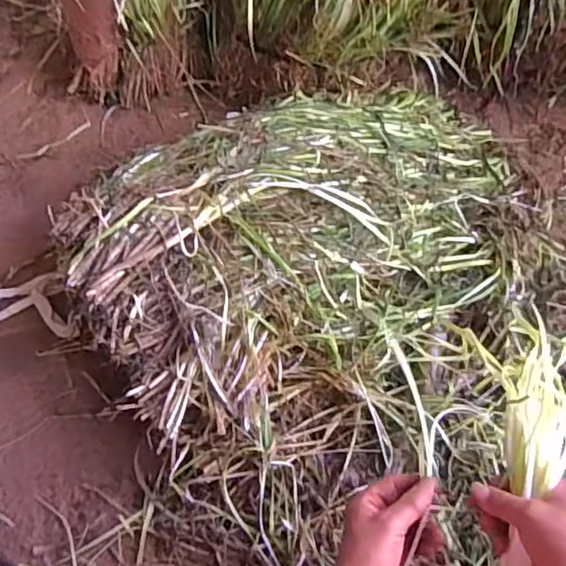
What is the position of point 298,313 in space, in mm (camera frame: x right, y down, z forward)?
(24, 46, 887)

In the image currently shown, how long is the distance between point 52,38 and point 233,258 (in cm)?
93.8

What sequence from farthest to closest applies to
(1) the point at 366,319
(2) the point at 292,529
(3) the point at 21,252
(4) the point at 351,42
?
(3) the point at 21,252, (4) the point at 351,42, (1) the point at 366,319, (2) the point at 292,529

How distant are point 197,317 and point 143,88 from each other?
25.57 inches

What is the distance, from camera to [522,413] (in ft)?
1.635

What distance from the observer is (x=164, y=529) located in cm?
83.5

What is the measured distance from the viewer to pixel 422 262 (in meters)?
0.948

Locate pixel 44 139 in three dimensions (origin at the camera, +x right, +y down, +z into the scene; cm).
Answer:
(-51.8, -31.3, 127.3)

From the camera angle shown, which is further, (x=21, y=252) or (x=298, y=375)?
(x=21, y=252)

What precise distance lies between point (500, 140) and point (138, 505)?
919 millimetres

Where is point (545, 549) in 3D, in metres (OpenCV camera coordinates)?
(0.190, 0.193, 0.410)

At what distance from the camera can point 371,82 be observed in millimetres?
1148

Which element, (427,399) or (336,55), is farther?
(336,55)

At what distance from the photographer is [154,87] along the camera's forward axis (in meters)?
1.265

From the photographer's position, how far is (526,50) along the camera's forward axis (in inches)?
41.53

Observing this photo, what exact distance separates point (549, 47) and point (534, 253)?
0.410 m

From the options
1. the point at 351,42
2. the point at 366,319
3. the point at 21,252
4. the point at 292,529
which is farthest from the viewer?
the point at 21,252

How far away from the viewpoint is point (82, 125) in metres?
1.276

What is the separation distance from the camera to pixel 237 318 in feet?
2.818

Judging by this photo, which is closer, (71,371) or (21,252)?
(71,371)

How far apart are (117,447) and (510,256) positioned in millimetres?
713

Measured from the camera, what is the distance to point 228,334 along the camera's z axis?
0.853m

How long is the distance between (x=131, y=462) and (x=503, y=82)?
972mm
